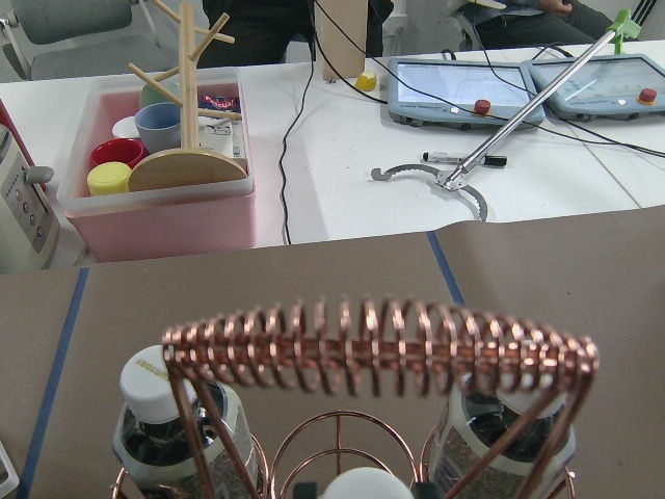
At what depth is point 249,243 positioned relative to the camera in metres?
0.702

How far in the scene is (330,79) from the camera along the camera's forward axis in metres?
1.060

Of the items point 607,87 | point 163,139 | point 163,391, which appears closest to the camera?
point 163,391

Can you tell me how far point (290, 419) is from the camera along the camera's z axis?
0.421m

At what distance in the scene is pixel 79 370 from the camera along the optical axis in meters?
0.453

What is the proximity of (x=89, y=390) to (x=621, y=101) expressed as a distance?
40.74 inches

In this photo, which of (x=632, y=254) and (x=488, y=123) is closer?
(x=632, y=254)

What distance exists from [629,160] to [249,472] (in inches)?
34.53

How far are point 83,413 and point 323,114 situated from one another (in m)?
0.715

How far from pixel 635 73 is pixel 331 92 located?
653mm

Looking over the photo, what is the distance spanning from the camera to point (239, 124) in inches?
29.37

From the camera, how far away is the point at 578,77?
1.024m

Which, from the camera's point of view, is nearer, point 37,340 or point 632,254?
point 37,340

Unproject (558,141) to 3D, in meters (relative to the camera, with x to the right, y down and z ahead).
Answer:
(0.422, -0.206, 0.903)

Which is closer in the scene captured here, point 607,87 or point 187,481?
point 187,481

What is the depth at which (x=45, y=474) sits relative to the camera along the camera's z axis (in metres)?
0.387

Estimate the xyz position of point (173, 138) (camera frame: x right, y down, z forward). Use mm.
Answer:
(-230, -163, 694)

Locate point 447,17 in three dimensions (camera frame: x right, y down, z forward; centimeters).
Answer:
(45.7, -94.1, 193.3)

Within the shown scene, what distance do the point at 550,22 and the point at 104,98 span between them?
1.560 m

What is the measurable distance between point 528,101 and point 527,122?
0.198 feet

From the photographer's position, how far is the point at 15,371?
45.2cm

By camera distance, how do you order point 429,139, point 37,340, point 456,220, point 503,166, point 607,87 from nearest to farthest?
point 37,340
point 456,220
point 503,166
point 429,139
point 607,87

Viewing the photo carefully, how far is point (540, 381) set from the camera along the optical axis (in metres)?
0.100
